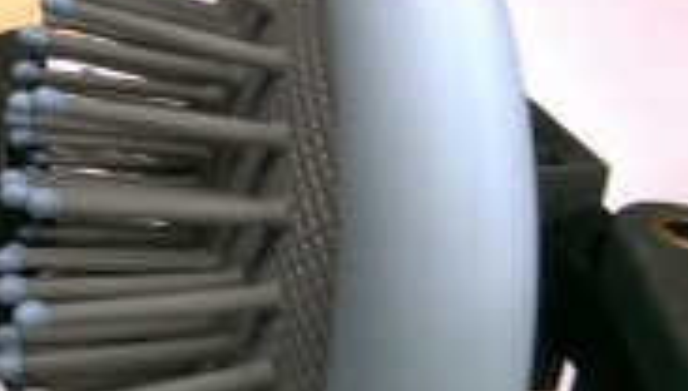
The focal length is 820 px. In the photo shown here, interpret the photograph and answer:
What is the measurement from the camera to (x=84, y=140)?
0.272 feet

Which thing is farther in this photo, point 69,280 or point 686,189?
point 686,189

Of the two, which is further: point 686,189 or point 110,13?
point 686,189

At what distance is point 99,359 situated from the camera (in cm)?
8.1

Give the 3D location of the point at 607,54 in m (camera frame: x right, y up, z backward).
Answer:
(0.125, 0.071, -0.430)

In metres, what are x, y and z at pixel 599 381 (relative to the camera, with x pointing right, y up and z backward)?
(0.022, -0.016, -0.083)

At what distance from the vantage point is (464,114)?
6.9 cm

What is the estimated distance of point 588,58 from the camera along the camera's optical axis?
0.425m

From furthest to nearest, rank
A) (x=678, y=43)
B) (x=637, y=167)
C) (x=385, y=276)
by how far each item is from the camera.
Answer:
(x=678, y=43)
(x=637, y=167)
(x=385, y=276)

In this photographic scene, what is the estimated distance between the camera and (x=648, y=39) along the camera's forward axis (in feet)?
1.465

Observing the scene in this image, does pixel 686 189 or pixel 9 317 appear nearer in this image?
pixel 9 317

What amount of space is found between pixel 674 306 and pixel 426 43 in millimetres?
29

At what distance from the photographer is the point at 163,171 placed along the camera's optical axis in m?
0.091

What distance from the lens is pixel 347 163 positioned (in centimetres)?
7.2

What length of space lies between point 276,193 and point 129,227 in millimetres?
18

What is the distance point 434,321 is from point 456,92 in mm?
18

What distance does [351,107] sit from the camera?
0.073 m

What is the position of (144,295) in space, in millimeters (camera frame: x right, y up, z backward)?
(-20, -10, -83)

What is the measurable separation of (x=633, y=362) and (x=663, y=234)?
0.59 inches

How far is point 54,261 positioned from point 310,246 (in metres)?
0.027

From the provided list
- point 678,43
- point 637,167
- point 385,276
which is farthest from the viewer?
point 678,43

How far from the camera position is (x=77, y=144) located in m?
0.083
